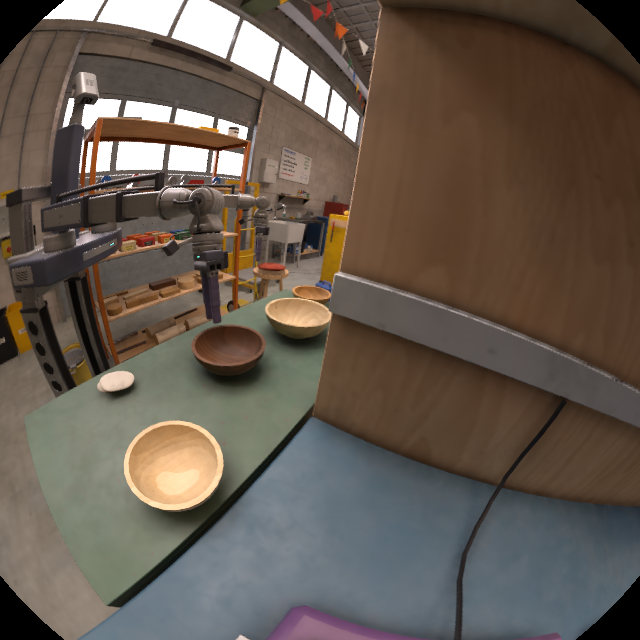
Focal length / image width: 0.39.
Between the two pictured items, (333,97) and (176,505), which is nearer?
(176,505)

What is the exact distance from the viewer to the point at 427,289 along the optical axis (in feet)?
0.829

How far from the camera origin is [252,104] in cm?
303.7

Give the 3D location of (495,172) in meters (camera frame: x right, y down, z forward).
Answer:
(0.177, -0.149, 0.173)

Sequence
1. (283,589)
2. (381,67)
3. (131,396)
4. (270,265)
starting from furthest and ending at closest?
(270,265), (131,396), (381,67), (283,589)

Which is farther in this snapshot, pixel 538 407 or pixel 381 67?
pixel 538 407

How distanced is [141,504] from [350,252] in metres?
0.418

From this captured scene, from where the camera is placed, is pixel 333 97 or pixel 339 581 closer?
pixel 339 581

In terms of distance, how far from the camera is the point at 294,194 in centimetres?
512.3

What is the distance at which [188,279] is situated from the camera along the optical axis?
1.785m

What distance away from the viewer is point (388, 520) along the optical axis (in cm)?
23.9

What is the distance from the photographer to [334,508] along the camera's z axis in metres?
0.253

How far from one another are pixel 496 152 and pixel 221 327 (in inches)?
22.23

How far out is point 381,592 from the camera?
0.479 feet

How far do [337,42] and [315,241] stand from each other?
5.161m

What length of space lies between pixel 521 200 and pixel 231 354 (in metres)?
0.557

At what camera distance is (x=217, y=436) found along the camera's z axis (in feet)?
1.072

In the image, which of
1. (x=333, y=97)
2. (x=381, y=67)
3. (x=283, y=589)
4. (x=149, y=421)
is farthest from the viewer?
(x=333, y=97)

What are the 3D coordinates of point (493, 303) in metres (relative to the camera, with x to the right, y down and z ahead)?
(0.187, -0.018, 0.220)

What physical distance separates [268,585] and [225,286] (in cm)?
352.3

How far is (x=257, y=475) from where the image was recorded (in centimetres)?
30.3

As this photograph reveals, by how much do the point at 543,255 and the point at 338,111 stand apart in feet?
26.301

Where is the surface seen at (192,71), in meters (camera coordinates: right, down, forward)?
(-1.763, -3.437, 1.815)
